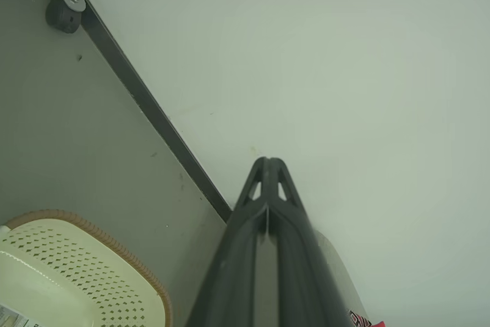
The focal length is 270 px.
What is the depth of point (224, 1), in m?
0.494
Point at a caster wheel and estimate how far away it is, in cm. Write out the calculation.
Position in the image: (61, 16)
Opposite edges: (46, 8), (79, 24)
Size in the image = √((79 − 46)² + (24 − 8)²) = 37 px
Physical size ≈ 6.4 cm
Depth = focal length × physical size ÷ size in the image = 270 × 6.4 ÷ 37 = 46.7 cm
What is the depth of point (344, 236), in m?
0.804
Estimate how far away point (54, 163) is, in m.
0.457
